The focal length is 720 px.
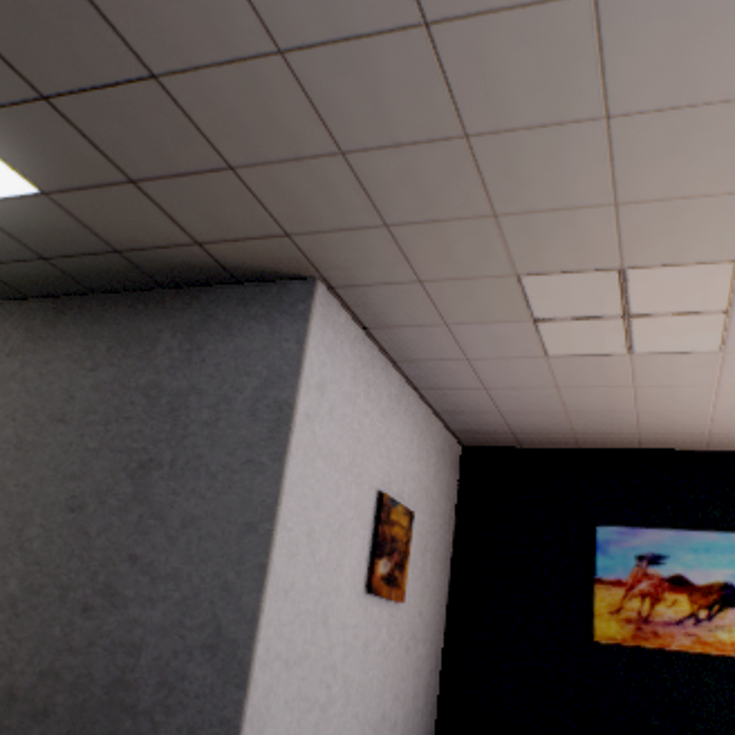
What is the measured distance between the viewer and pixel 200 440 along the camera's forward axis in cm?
373

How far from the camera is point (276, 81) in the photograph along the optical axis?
2.60 meters

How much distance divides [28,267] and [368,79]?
2596 millimetres

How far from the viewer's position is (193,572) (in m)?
3.43

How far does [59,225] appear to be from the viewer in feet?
12.2

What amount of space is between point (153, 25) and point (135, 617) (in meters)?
2.55

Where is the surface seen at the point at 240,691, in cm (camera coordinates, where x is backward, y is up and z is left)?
(-311, -144, 56)

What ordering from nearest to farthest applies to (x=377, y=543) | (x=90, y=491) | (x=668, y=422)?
(x=90, y=491)
(x=377, y=543)
(x=668, y=422)

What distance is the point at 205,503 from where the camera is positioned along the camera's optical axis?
3565 mm

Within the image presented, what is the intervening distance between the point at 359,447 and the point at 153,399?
3.94ft

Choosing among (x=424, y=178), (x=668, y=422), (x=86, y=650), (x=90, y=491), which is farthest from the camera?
(x=668, y=422)

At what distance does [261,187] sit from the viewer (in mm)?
3180

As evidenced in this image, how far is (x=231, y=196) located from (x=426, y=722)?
13.8ft

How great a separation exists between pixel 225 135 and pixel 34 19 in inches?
27.6

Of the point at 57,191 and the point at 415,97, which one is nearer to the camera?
the point at 415,97

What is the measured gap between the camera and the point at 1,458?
420cm

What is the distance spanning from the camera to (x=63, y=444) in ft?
13.3

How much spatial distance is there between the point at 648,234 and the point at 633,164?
18.6 inches

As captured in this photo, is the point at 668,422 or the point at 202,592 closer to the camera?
the point at 202,592

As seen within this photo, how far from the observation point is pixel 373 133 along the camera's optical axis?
2761mm

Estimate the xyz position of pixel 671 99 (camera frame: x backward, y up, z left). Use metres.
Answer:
(-2.39, 0.87, -1.00)

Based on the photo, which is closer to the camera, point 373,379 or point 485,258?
point 485,258

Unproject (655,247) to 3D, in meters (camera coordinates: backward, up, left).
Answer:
(-3.16, 0.52, -1.28)
